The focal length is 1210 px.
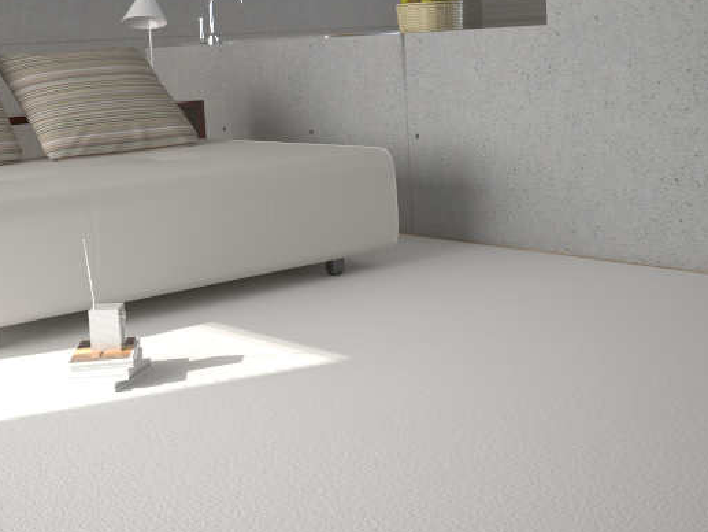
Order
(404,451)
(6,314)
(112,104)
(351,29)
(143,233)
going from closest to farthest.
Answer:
(404,451) → (6,314) → (143,233) → (112,104) → (351,29)

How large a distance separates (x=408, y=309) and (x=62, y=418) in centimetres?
150

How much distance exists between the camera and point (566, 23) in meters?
5.14

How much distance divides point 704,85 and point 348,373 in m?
1.99

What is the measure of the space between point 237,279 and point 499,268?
3.71 ft

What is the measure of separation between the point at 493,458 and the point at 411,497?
0.96 ft

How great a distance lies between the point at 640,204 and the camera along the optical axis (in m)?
5.01

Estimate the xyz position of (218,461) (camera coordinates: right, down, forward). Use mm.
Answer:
(-327, 468, 2971)

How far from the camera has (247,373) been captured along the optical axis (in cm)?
373

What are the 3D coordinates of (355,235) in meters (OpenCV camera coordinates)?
(0.01, -0.13, 5.10)

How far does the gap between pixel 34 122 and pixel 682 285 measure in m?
2.97

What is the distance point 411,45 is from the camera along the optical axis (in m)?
5.91

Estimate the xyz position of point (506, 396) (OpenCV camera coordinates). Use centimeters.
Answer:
(42, 36, 335)

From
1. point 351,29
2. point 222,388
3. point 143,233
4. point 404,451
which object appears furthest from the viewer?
point 351,29

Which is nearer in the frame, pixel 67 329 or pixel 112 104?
pixel 67 329

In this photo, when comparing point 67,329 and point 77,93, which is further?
point 77,93

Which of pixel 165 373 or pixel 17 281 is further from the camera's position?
pixel 17 281

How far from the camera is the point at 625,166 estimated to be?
5.03m

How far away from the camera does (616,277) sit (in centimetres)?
481

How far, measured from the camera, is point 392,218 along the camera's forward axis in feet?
17.1

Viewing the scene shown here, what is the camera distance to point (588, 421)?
10.2 ft

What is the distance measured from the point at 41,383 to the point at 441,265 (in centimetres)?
206

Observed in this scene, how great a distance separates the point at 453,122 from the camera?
577cm
